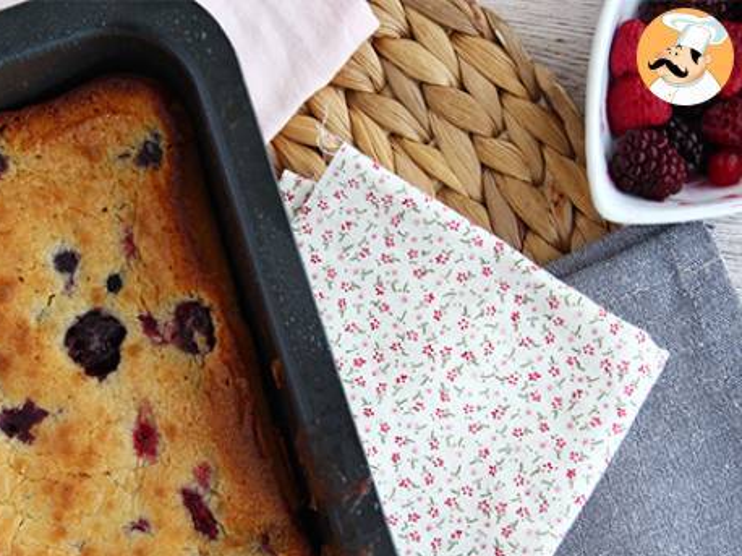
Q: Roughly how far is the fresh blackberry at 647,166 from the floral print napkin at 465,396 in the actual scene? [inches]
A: Approximately 4 inches.
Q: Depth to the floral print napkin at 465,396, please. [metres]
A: Approximately 0.79 metres.
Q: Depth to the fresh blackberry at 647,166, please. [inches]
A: Approximately 32 inches.
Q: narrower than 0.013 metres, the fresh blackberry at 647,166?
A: No.
